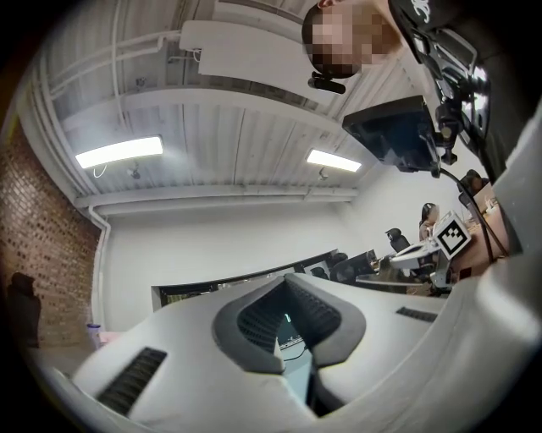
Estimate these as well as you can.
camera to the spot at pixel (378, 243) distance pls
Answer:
~2.307 m
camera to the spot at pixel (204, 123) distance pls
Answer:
~1.254 m
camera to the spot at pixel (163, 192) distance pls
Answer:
~1.386 m
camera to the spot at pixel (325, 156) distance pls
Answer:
~1.528 m
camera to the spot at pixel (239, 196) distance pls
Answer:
~1.935 m
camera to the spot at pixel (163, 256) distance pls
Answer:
~1.539 m
